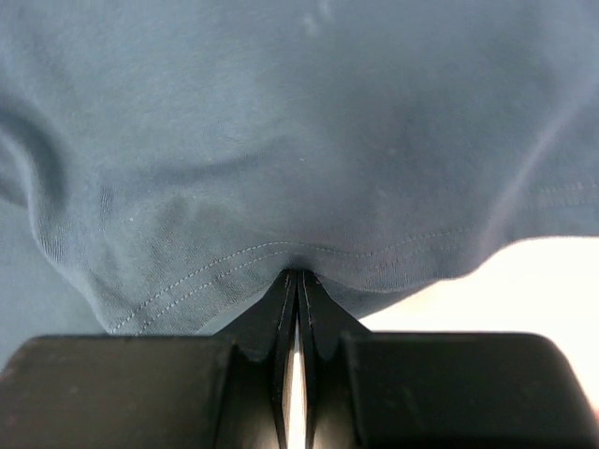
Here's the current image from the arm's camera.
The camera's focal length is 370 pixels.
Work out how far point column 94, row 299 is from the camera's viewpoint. 5.6 inches
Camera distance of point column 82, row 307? 5.8 inches
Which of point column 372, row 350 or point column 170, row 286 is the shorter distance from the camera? point column 372, row 350
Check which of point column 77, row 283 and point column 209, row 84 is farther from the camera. point column 77, row 283
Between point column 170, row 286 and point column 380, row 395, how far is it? 4.7 inches
